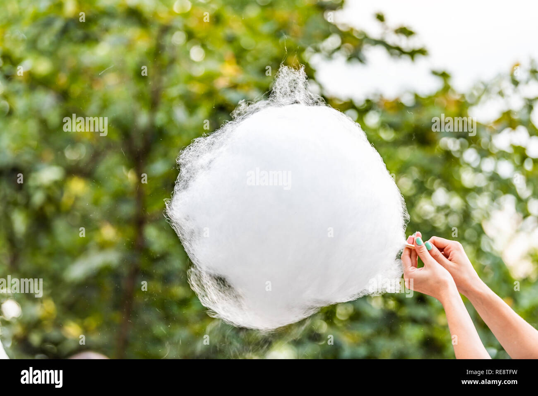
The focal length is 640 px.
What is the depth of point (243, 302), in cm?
127.9
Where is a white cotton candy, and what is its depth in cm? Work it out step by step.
Position in the image: (285, 211)
Edge pixels: (253, 327), (302, 69)
Apparent size = √((302 − 253)² + (327 − 69)²) = 263 px
True size ≈ 50.0 cm
Distance from the camera = focal length × true size / apparent size = 640 × 50.0 / 263 = 121.7 cm
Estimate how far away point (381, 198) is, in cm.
120.8
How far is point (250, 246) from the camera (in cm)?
119.2
